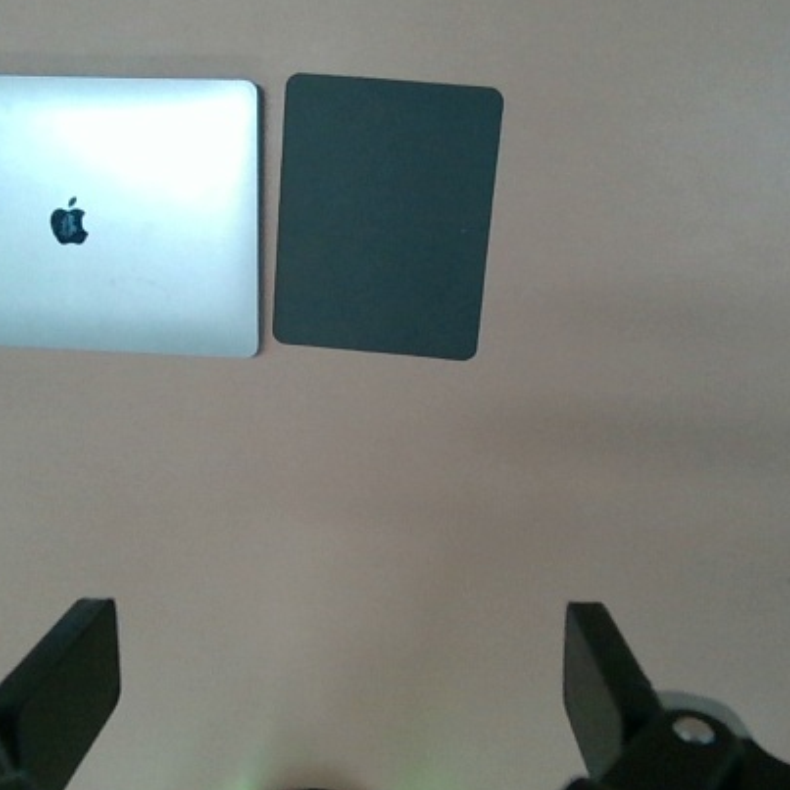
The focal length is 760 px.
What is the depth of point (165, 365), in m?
0.62
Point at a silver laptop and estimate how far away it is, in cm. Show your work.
Position in the image: (71, 212)
Edge pixels: (63, 348), (69, 79)
Size in pixels = sqrt((69 - 63)^2 + (348 - 79)^2) = 269 px
Actual size ≈ 21.0 cm
Depth = focal length * actual size / size in pixels = 760 * 21.0 / 269 = 59.3 cm
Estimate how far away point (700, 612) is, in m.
0.64
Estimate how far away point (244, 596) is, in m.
0.66
